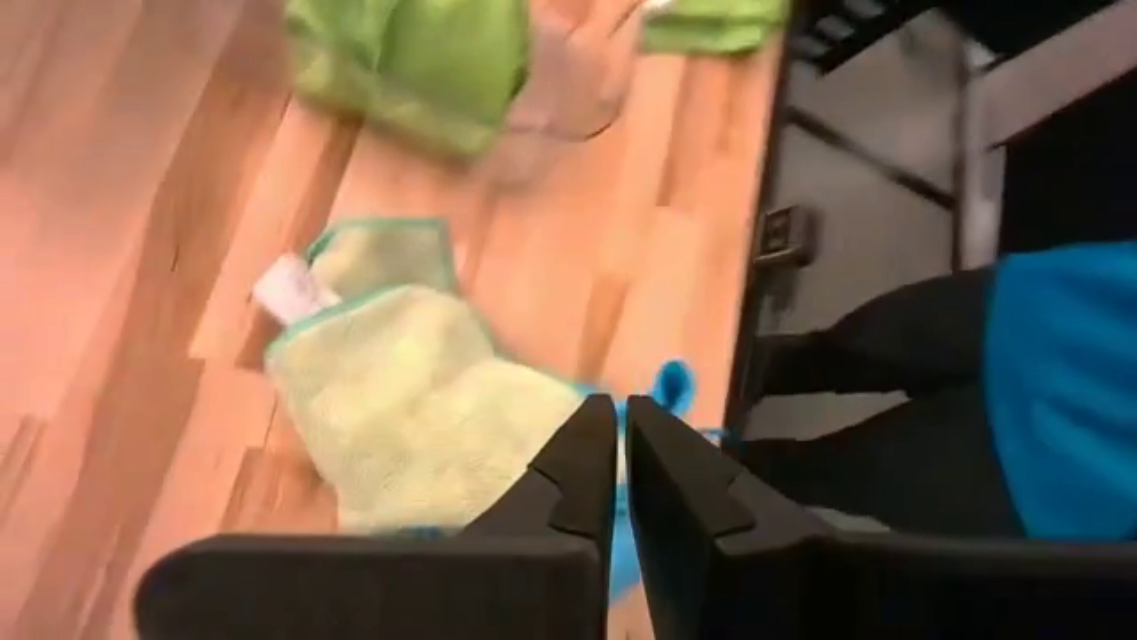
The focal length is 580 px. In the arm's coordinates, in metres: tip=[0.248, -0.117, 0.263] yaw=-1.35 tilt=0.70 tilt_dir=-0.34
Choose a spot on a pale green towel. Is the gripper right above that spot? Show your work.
Pale green towel: pixel (400, 400)
Where the gripper would land: (426, 446)
Error right in the picture ≈ -0.013 m
Error up in the picture ≈ 0.024 m
Picture right, in the arm's axes = (cos(yaw), sin(yaw)) = (cos(-1.35), sin(-1.35)) = (0.219, -0.976)
Picture up, in the arm's axes = (-sin(yaw), cos(yaw)) = (0.976, 0.219)
Move = error right × picture right + error up × picture up = -0.013 × (0.219, -0.976) + 0.024 × (0.976, 0.219) = (0.021, 0.018) m
New position = tip + move = (0.248, -0.117) + (0.021, 0.018) = (0.269, -0.099) m
Length of the move = √(0.021² + 0.018²) = 0.028 m
Lined up (within 0.02 m)? 0.028 ≥ 0.02, so no
